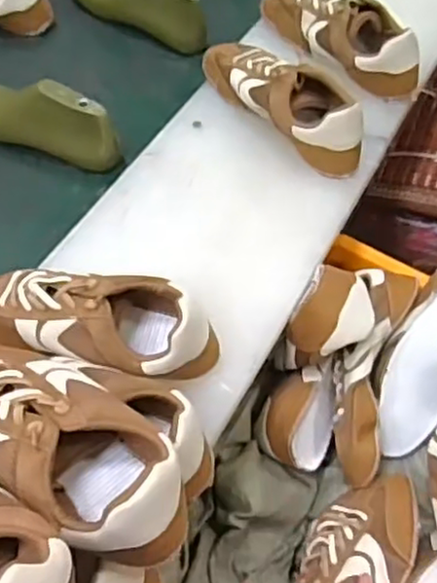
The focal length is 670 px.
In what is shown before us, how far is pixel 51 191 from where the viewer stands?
800 millimetres

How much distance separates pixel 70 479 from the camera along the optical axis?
47.9 centimetres

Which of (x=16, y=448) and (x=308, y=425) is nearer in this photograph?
(x=16, y=448)

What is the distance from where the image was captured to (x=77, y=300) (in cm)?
58.1

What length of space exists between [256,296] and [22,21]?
58.8cm

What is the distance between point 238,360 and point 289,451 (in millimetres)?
132

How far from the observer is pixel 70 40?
998 mm

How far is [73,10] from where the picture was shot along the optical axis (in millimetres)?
1031

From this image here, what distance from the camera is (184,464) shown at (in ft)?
1.66

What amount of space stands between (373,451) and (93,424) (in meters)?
0.33

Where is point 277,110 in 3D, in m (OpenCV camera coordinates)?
(0.066, -0.200, 0.750)

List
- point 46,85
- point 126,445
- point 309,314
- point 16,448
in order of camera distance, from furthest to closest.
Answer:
1. point 46,85
2. point 309,314
3. point 126,445
4. point 16,448

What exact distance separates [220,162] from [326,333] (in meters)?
0.25

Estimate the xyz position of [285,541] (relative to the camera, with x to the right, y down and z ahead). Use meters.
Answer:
(0.071, 0.263, 0.701)

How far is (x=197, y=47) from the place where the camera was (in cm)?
96.2

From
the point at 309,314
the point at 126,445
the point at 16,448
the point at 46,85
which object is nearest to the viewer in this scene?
the point at 16,448

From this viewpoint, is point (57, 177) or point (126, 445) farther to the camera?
point (57, 177)

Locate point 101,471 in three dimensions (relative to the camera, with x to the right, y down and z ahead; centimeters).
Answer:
(-8.4, 13.0, 48.6)

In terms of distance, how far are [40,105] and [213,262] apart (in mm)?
285

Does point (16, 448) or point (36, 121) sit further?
point (36, 121)

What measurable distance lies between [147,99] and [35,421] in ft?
1.92

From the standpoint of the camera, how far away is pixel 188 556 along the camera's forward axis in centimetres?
64.9

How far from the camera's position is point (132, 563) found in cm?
44.6
